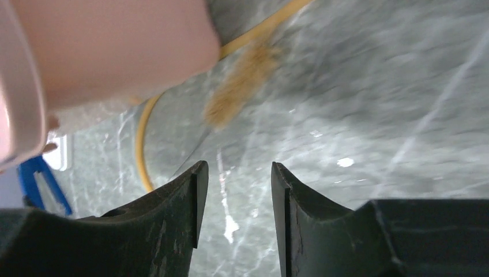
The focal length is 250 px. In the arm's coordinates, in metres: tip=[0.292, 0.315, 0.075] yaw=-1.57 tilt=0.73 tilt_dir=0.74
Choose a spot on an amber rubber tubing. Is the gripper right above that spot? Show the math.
Amber rubber tubing: pixel (262, 26)
Spot straight below the gripper: (284, 136)
Gap right in the picture ≈ -0.021 m
Gap up in the picture ≈ 0.082 m
Picture right, in the arm's axes = (cos(yaw), sin(yaw)) = (cos(-1.57), sin(-1.57)) = (0.001, -1.000)
Picture up, in the arm's axes = (-sin(yaw), cos(yaw)) = (1.000, 0.001)
Move = gap right * picture right + gap up * picture up = -0.021 * (0.001, -1.000) + 0.082 * (1.000, 0.001) = (0.082, 0.021) m
New position = tip + move = (0.292, 0.315) + (0.082, 0.021) = (0.374, 0.336) m
Length of the move = sqrt(0.082^2 + 0.021^2) = 0.085 m
Lined up (within 0.02 m)? 0.085 >= 0.02, so no
